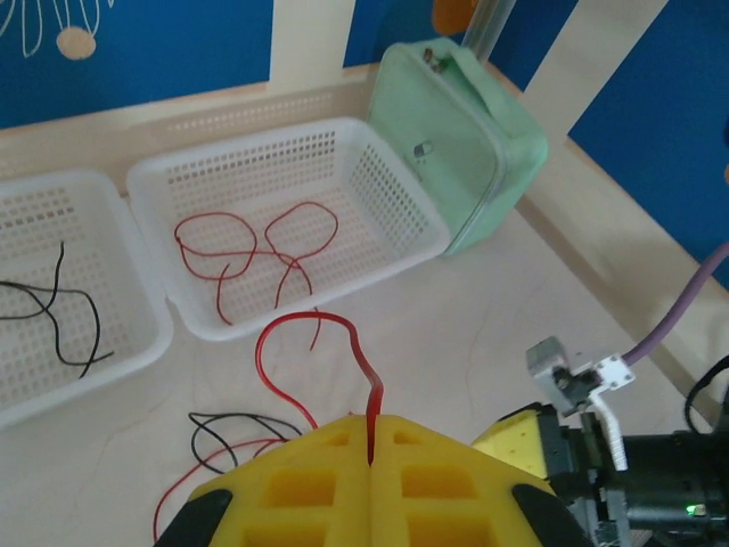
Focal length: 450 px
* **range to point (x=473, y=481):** 0.067 m
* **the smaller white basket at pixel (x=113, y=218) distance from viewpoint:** 0.502 m
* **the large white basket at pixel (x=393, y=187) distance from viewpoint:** 0.646 m
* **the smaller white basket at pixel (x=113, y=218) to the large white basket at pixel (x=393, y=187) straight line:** 0.361 m
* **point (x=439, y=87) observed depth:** 0.561 m
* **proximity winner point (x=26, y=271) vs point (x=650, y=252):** Point (x=26, y=271)
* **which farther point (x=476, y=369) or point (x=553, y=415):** Point (x=476, y=369)
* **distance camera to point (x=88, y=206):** 0.535 m
